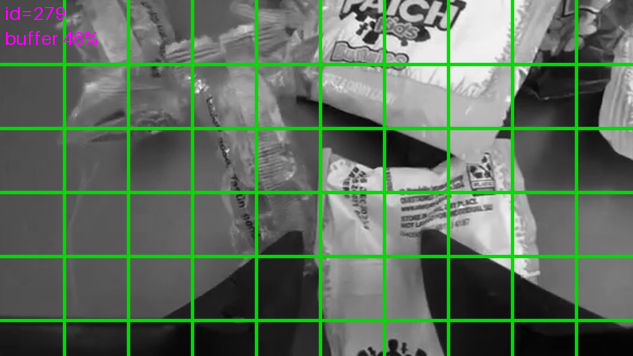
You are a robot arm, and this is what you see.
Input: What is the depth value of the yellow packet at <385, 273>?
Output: 3.6 in.
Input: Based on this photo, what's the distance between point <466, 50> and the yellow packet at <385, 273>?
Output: 2.6 in.
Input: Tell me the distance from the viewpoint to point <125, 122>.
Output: 4.4 in.
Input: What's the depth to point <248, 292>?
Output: 2.7 in.
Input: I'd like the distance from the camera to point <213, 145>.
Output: 4.7 in.
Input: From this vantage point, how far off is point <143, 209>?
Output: 4.4 in.
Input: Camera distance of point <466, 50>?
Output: 4.1 in.
